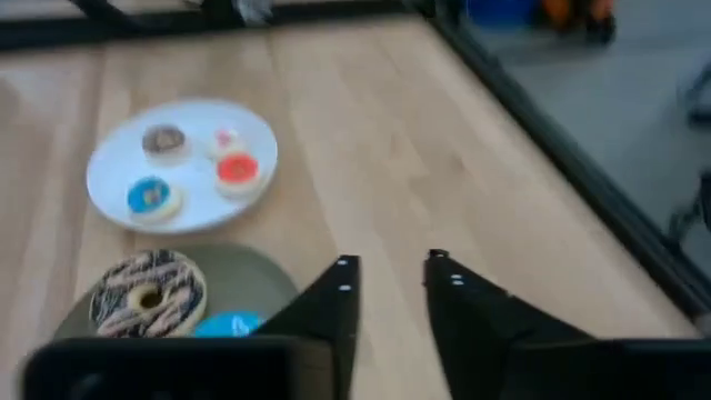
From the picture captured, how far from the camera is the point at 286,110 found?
18.79 inches

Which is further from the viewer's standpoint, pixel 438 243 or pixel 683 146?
pixel 683 146

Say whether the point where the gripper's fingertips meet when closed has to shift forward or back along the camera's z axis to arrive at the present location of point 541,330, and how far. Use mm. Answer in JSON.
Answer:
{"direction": "back", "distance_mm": 49}

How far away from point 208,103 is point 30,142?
0.206 m

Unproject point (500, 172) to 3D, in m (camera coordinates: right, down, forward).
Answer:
(0.175, -0.035, 0.434)

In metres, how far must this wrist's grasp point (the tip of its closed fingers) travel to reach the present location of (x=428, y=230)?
0.276

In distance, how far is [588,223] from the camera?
396 millimetres

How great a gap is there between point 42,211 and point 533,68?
2.399 metres

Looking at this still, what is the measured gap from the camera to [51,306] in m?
0.306

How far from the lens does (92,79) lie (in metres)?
0.493

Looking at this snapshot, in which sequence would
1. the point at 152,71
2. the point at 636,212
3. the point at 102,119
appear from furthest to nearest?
1. the point at 152,71
2. the point at 102,119
3. the point at 636,212

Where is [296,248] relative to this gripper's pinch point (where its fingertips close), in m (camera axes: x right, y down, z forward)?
(-0.070, 0.028, 0.245)

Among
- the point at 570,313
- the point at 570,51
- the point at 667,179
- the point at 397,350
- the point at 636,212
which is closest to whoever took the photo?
the point at 397,350

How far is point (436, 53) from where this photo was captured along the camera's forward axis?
58.7cm

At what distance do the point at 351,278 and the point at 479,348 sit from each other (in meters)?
0.031

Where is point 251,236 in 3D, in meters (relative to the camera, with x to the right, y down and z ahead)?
(-0.104, 0.035, 0.359)

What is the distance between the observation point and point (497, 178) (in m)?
0.429

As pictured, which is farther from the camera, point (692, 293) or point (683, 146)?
point (683, 146)

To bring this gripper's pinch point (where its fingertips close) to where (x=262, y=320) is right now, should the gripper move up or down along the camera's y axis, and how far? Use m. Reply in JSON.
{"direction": "down", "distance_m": 0.075}

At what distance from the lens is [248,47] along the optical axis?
1.848ft

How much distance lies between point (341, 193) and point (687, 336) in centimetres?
35.0

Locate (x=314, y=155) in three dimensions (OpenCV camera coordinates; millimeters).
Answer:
(-49, -56, 432)

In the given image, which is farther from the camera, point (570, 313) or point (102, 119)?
point (102, 119)

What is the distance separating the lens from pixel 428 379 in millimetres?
290

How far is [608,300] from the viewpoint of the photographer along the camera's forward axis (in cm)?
34.1

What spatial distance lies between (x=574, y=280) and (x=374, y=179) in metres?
0.229

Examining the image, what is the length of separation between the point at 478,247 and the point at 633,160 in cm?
183.3
